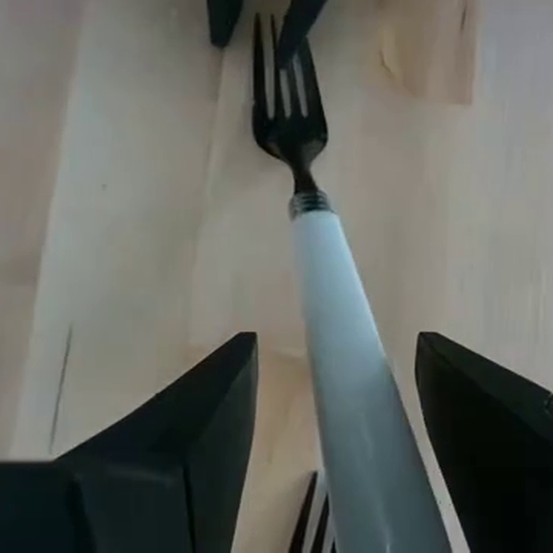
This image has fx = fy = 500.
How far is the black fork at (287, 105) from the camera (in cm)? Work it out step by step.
Real span ≈ 2.2 cm
Opposite edges: (254, 105), (321, 105)
Apparent span = 321 - 254 = 67 px
Depth = focal length · real span / apparent span = 500 · 2.2 / 67 = 16.4 cm
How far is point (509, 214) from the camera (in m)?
0.171
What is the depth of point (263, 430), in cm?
15.2
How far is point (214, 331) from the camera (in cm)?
15.3
